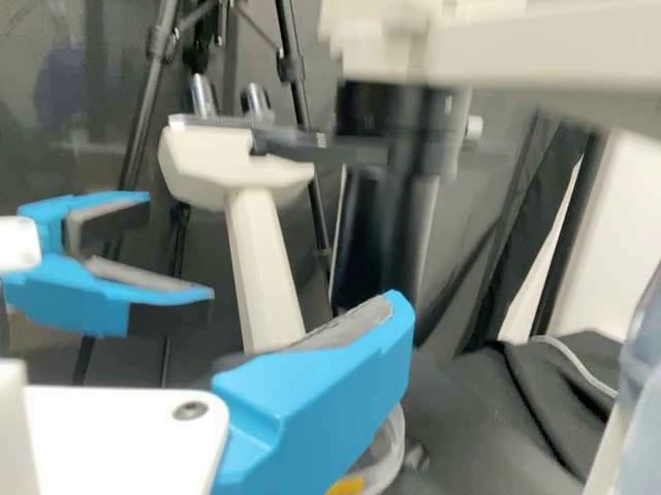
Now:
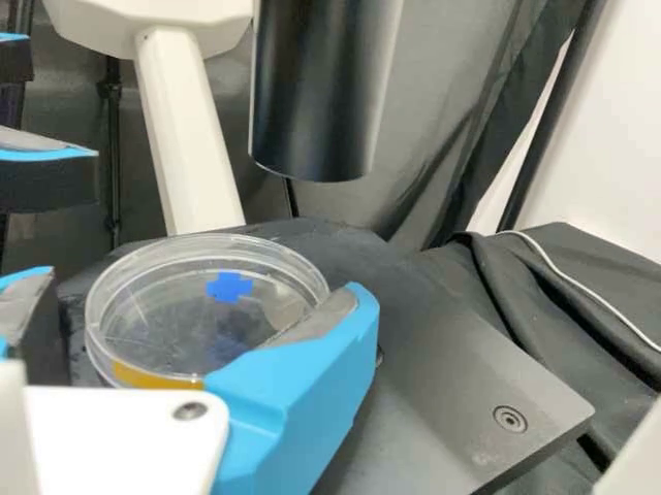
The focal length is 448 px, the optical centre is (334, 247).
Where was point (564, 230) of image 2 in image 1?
[596, 337]
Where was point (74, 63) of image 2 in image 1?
[153, 194]
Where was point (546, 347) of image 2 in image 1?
[587, 458]
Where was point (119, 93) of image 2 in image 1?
[187, 217]
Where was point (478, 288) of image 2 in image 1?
[515, 396]
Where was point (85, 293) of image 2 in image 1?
hidden
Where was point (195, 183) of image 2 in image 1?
[270, 309]
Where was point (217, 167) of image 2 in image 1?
[287, 295]
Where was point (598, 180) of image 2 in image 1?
[623, 289]
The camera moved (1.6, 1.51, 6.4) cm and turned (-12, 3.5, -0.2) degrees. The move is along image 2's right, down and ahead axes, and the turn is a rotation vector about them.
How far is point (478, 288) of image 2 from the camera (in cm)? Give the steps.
In image 1: (515, 396)
Lens distortion: small
Without the rotation = (515, 396) rotated by (12, -3.5, 0.2) degrees = (476, 296)
Shift in y = 296 - 288 = 8 px, too small to triangulate
Depth ≈ 57.2 cm
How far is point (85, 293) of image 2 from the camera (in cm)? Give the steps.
In image 1: hidden, so can't triangulate
Depth ≈ 20.4 cm
